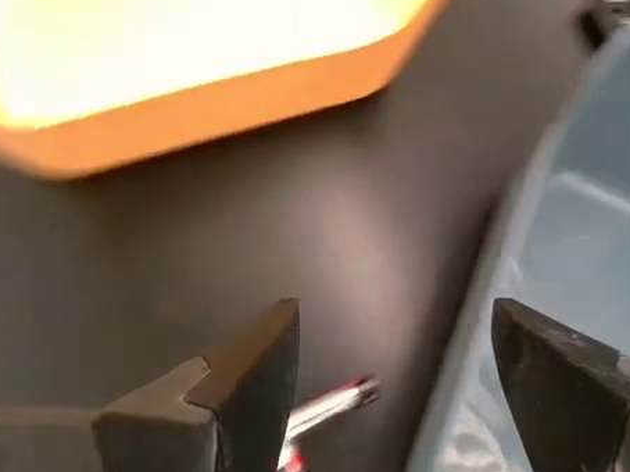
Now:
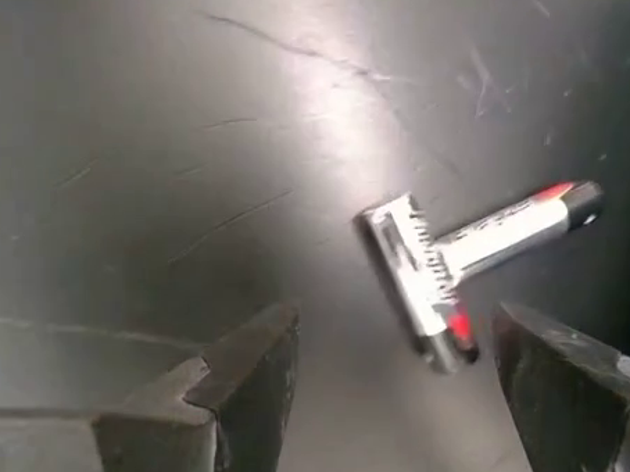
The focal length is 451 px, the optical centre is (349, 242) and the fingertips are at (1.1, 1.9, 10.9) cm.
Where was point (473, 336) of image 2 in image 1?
[307, 465]
